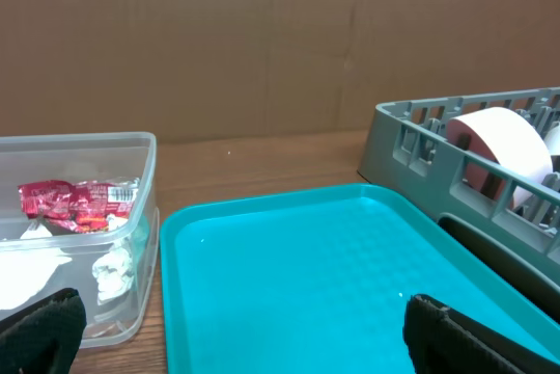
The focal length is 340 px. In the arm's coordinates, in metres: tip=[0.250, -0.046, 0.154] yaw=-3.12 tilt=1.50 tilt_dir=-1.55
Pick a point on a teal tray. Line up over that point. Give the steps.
Teal tray: at (297, 268)
Going straight down, the gripper lands: below the picture
Gap right in the picture ≈ 0.057 m
Gap up in the picture ≈ 0.186 m
Picture right, in the arm's axes = (cos(yaw), sin(yaw)) = (cos(-3.12), sin(-3.12)) = (-1.000, -0.022)
Picture up, in the arm's axes = (-sin(yaw), cos(yaw)) = (0.022, -1.000)
Move = gap right × picture right + gap up × picture up = 0.057 × (-1.000, -0.022) + 0.186 × (0.022, -1.000) = (-0.053, -0.187) m
Target = tip + move = (0.250, -0.046) + (-0.053, -0.187) = (0.197, -0.233) m
Distance to move = √((-0.053)² + (-0.187)²) = 0.194 m
Lined up before moving (within 0.02 m)? 0.194 ≥ 0.02, so no
